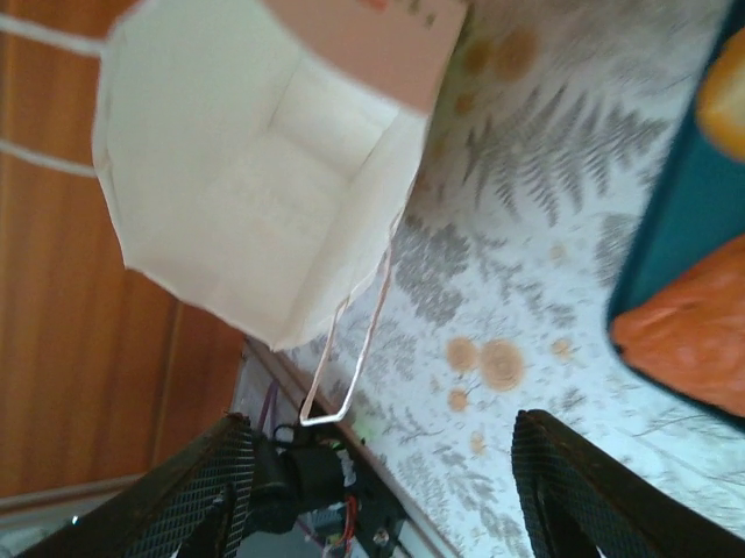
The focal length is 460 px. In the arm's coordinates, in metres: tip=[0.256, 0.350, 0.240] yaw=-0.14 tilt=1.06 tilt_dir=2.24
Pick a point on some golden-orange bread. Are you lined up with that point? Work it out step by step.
Golden-orange bread: at (683, 337)
Going straight down, the gripper lands at: (704, 391)
Error right in the image ~ -0.003 m
Error up in the image ~ 0.025 m
Image right, in the arm's axes = (cos(yaw), sin(yaw)) = (cos(-0.14), sin(-0.14)) = (0.990, -0.140)
Image up, in the arm's axes = (-sin(yaw), cos(yaw)) = (0.140, 0.990)
Move = error right * image right + error up * image up = -0.003 * (0.990, -0.140) + 0.025 * (0.140, 0.990) = (0.001, 0.025) m
Target = tip + move = (0.256, 0.350) + (0.001, 0.025) = (0.257, 0.375) m
Length of the move = sqrt(0.001**2 + 0.025**2) = 0.025 m
Lined up (within 0.02 m)? 0.025 >= 0.02, so no
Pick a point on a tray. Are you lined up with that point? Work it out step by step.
Tray: at (694, 214)
Going straight down, the gripper lands at: (704, 391)
Error right in the image ~ -0.003 m
Error up in the image ~ 0.092 m
Image right, in the arm's axes = (cos(yaw), sin(yaw)) = (cos(-0.14), sin(-0.14)) = (0.990, -0.140)
Image up, in the arm's axes = (-sin(yaw), cos(yaw)) = (0.140, 0.990)
Move = error right * image right + error up * image up = -0.003 * (0.990, -0.140) + 0.092 * (0.140, 0.990) = (0.010, 0.091) m
Target = tip + move = (0.256, 0.350) + (0.010, 0.091) = (0.266, 0.441) m
Length of the move = sqrt(0.010**2 + 0.091**2) = 0.092 m
Lined up (within 0.02 m)? 0.092 >= 0.02, so no
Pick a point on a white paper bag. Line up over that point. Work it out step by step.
White paper bag: at (260, 130)
Going straight down, the gripper lands at: (704, 391)
Error right in the image ~ -0.285 m
Error up in the image ~ 0.225 m
Image right, in the arm's axes = (cos(yaw), sin(yaw)) = (cos(-0.14), sin(-0.14)) = (0.990, -0.140)
Image up, in the arm's axes = (-sin(yaw), cos(yaw)) = (0.140, 0.990)
Move = error right * image right + error up * image up = -0.285 * (0.990, -0.140) + 0.225 * (0.140, 0.990) = (-0.251, 0.263) m
Target = tip + move = (0.256, 0.350) + (-0.251, 0.263) = (0.005, 0.613) m
Length of the move = sqrt((-0.251)**2 + 0.263**2) = 0.364 m
Lined up before the move (within 0.02 m)? 0.364 >= 0.02, so no
